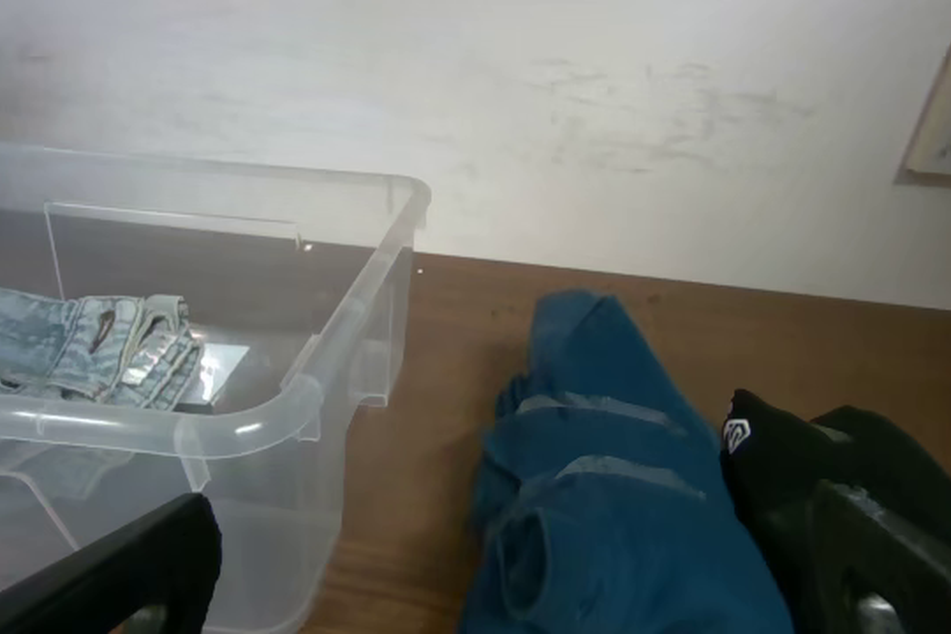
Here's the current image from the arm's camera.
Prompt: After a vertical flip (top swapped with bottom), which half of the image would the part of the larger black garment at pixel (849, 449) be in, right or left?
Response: right

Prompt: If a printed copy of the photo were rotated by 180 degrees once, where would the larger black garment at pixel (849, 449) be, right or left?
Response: left

